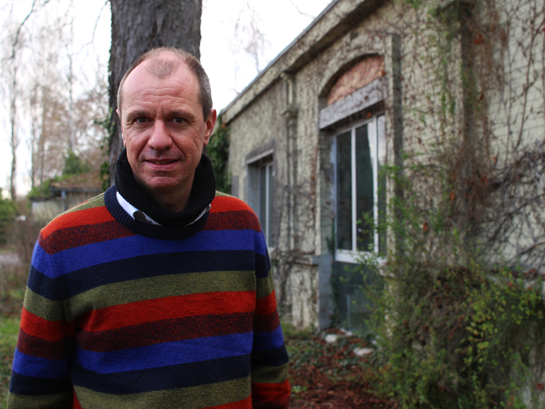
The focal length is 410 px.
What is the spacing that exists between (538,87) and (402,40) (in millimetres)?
1702

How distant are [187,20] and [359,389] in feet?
12.2

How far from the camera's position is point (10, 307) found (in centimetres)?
869

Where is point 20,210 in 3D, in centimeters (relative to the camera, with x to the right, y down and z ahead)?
(-1499, 37, 2438)

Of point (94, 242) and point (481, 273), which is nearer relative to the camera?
point (94, 242)

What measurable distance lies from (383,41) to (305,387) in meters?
3.89

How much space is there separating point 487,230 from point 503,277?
60 centimetres

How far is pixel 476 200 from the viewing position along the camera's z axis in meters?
3.62

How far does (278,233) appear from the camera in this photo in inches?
301

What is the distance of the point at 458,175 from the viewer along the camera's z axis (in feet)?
12.1

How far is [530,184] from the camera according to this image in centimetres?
330

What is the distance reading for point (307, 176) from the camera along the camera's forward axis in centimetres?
655

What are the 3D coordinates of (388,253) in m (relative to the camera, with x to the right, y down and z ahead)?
(1.12, 0.48, 4.01)

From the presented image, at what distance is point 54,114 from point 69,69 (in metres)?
22.8

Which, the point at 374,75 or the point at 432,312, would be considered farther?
the point at 374,75

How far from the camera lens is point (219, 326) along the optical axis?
4.34 ft

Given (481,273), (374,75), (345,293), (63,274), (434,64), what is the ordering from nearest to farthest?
(63,274)
(481,273)
(434,64)
(374,75)
(345,293)

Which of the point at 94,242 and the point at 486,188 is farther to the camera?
the point at 486,188

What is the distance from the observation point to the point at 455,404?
3.40m

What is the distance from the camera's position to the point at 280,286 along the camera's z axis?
7.36m

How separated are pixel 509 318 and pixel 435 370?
0.70 meters

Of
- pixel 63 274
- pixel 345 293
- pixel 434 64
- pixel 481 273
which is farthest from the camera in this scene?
pixel 345 293

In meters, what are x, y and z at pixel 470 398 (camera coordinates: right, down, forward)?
(1.60, 1.57, 3.37)
